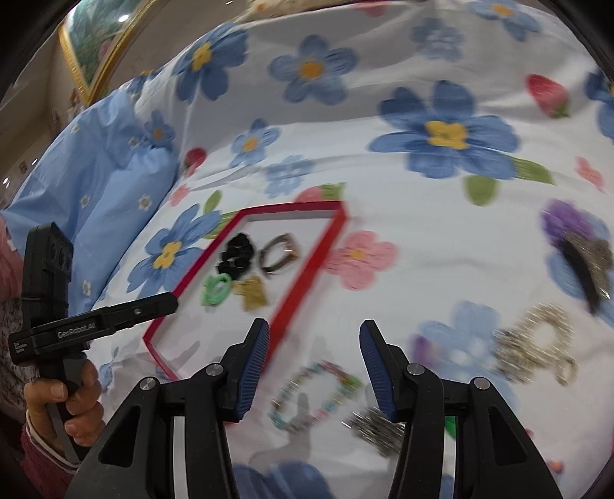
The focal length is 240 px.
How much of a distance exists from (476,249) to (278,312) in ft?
0.683

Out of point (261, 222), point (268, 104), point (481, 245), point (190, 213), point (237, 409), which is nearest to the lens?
point (237, 409)

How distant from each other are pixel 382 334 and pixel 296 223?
212 mm

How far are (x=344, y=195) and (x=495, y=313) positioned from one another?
24.9 centimetres

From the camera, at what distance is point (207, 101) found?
46.0cm

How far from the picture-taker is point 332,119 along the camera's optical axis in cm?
42.4

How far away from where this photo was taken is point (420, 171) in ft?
0.983

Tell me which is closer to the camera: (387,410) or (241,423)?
(387,410)

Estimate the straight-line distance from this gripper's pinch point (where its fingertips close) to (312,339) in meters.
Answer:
0.090

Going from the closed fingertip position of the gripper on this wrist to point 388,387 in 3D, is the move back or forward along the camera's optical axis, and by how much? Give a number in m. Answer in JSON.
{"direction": "back", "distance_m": 0.058}

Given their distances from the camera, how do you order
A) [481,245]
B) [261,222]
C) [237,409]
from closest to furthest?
[237,409], [481,245], [261,222]

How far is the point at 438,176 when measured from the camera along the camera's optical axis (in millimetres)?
281

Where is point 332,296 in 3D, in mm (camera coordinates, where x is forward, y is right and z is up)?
(238, 21, -33)

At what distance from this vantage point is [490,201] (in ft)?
0.737

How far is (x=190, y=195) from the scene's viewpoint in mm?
558

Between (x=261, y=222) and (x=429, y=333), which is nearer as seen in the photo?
(x=429, y=333)

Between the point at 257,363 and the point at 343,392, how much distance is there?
10.7 cm

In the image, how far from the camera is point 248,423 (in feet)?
0.552

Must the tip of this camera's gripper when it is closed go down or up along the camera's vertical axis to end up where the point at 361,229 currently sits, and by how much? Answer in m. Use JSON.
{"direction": "up", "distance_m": 0.077}

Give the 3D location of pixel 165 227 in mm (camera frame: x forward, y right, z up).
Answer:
(523, -378, 93)

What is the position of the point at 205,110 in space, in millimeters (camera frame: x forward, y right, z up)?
(481, -280, 401)

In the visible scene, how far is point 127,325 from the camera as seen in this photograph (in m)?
0.133

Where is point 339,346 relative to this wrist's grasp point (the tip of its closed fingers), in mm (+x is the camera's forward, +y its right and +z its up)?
(69, 23, -37)

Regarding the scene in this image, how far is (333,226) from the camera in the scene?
27.8 centimetres

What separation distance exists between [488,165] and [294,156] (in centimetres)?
36.1

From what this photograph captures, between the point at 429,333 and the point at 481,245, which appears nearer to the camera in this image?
the point at 429,333

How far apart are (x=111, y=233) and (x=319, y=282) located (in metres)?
0.647
